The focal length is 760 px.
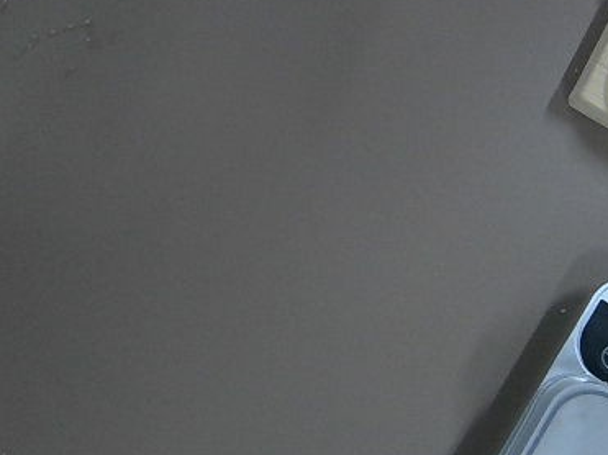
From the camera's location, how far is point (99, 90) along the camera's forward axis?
0.370 m

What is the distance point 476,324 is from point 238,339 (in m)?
0.116

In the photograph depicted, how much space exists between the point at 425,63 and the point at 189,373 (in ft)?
0.622

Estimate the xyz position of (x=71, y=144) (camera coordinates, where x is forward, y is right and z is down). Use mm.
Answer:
(368, -109, -39)

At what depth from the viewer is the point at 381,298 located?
36.8 cm

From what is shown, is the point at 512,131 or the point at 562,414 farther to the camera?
the point at 512,131

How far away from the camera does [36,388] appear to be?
1.182 ft

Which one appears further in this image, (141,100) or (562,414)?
(141,100)

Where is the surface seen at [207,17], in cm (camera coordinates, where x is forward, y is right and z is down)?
(37.4, -4.6, -10.2)

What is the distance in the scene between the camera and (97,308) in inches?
14.32

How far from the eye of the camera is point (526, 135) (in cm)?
37.6

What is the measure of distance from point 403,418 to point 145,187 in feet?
0.546

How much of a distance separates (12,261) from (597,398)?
0.903ft

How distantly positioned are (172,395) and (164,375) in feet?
0.033

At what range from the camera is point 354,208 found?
0.371m

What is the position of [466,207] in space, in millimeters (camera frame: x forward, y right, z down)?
(372, 80, -10)

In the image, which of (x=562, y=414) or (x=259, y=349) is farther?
(x=259, y=349)

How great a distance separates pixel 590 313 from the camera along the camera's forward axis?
351 mm

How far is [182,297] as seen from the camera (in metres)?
0.365

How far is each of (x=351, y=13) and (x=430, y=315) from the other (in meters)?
0.153

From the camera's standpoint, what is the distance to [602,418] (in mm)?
333
